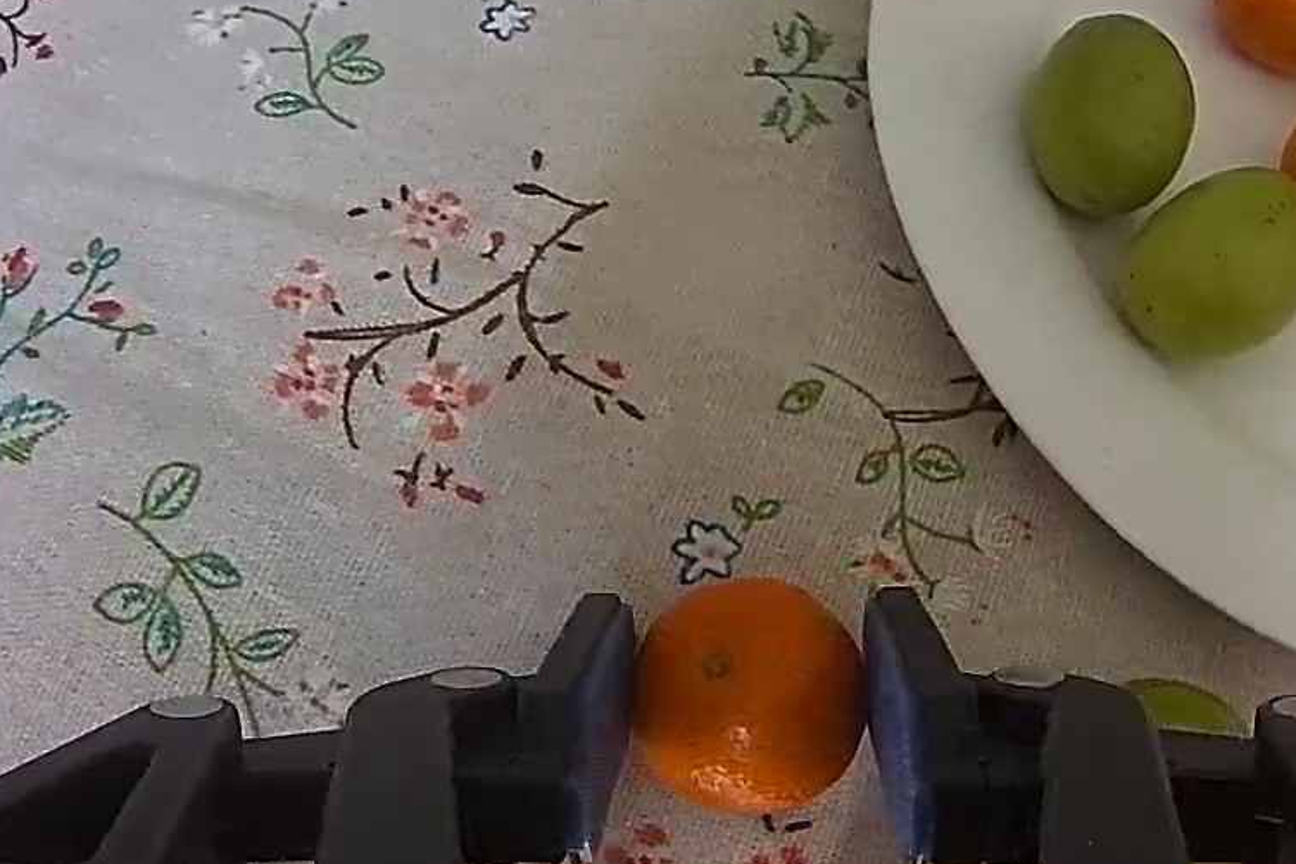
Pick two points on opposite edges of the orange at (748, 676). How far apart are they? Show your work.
Real size: about 2.8 cm
Endpoints: (748, 578), (748, 814)
Size in the image = 814 - 578 = 236 px
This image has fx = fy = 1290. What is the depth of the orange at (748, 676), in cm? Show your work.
Depth = focal length * real size / size in the image = 1290 * 2.8 / 236 = 15.3 cm
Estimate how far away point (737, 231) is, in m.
0.205
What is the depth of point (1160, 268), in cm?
18.9
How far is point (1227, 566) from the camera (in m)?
0.178
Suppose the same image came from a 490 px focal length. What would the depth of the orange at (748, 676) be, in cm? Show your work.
Depth = focal length * real size / size in the image = 490 * 2.8 / 236 = 5.8 cm
